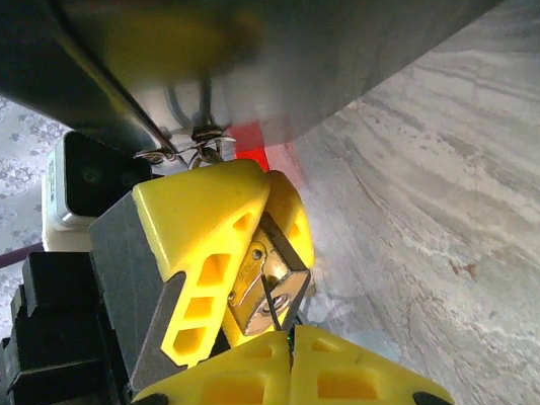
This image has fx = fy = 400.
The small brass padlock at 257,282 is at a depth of 5 inches.
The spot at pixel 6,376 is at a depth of 5 inches.
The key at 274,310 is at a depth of 5 inches.
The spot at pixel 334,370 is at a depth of 3 inches.
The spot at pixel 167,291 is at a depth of 4 inches.
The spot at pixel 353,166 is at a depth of 7 inches.
